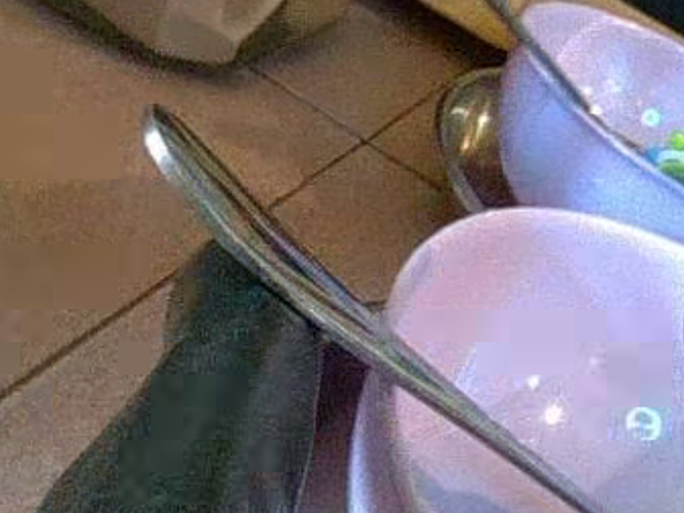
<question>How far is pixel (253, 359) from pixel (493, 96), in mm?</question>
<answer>206</answer>
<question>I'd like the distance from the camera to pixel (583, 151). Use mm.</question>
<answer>220</answer>
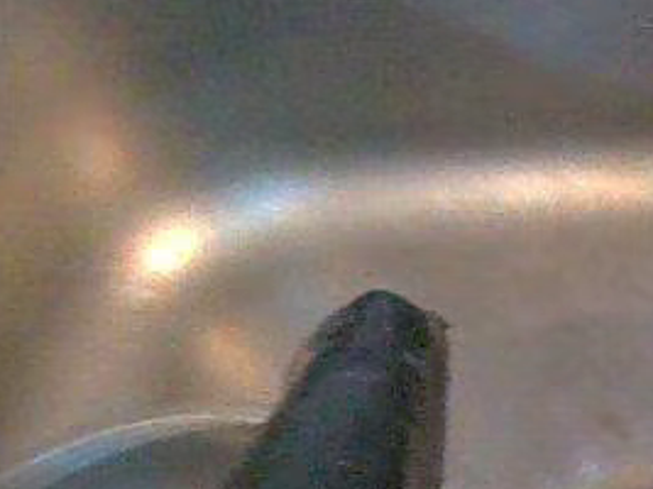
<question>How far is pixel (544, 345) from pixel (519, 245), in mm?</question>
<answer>36</answer>
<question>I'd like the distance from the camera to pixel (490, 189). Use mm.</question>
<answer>301</answer>
